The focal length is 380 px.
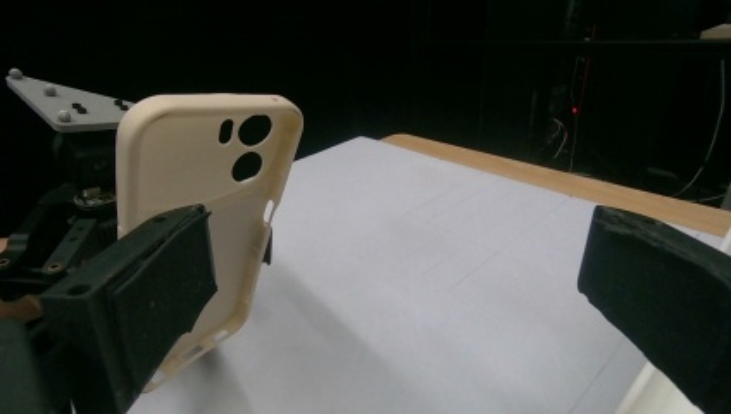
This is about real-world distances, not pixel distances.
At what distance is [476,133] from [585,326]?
138.7cm

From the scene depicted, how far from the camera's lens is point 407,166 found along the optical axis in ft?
1.870

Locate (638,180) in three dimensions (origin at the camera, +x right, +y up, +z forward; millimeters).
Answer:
(1133, 109, 1536)

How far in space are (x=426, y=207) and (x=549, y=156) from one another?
5.681 ft

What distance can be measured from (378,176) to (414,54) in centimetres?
122.8

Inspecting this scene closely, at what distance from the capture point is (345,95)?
58.99 inches

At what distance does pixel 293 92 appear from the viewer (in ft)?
4.411

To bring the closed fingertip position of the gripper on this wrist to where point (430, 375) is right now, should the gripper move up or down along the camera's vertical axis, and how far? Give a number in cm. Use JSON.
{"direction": "down", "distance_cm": 10.8}

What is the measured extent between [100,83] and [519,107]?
1.497m

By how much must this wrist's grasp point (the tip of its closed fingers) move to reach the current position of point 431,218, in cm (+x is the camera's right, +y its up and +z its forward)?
(6.9, -0.7, 32.0)

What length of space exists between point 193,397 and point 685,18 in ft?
5.569

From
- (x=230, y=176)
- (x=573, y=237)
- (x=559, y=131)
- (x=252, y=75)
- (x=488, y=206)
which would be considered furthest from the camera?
(x=559, y=131)

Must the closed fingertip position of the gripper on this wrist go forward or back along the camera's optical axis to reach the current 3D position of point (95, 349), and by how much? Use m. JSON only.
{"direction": "back", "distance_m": 0.056}

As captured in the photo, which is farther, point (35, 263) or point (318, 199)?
point (318, 199)

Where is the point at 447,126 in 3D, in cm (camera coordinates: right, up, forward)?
(36.8, 35.4, 165.8)

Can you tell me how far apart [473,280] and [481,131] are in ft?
4.410

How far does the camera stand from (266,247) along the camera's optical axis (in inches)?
9.12

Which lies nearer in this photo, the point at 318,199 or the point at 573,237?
the point at 573,237

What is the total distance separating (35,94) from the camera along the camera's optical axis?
20.4 cm

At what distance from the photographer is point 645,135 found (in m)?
1.466

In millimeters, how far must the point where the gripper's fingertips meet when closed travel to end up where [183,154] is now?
92

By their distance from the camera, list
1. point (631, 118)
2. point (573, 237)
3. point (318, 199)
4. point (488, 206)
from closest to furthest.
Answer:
point (573, 237), point (488, 206), point (318, 199), point (631, 118)

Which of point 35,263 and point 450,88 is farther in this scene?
point 450,88

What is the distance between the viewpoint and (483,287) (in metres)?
0.322

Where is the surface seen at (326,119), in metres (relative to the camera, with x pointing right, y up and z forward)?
(-0.148, 0.342, 1.476)

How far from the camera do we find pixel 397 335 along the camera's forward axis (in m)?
0.286

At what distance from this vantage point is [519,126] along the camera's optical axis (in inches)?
65.00
